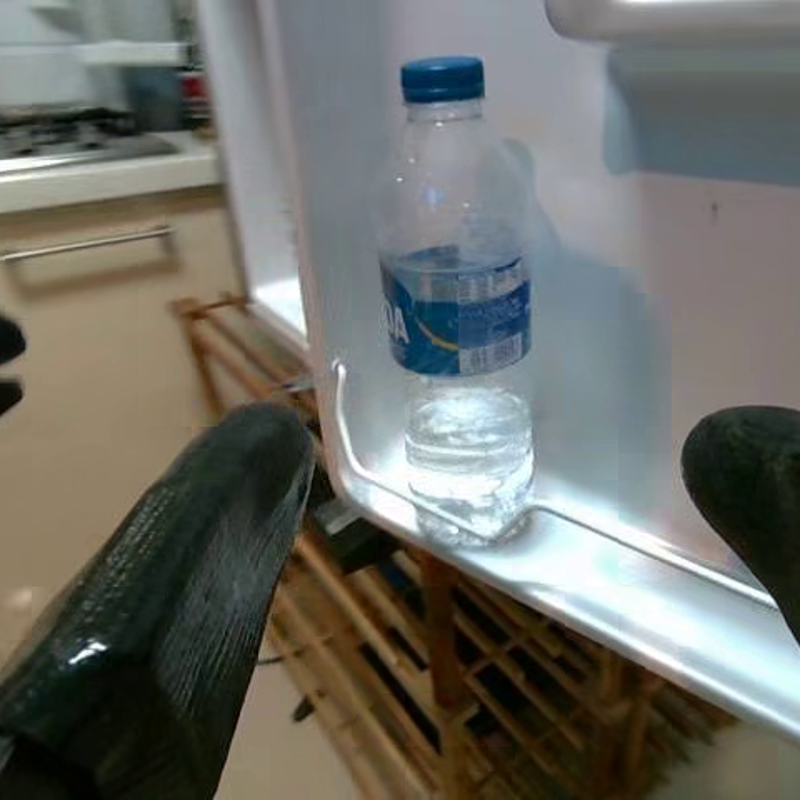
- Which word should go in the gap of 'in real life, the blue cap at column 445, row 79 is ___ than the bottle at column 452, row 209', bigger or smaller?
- Smaller
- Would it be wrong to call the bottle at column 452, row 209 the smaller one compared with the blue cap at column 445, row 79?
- Yes
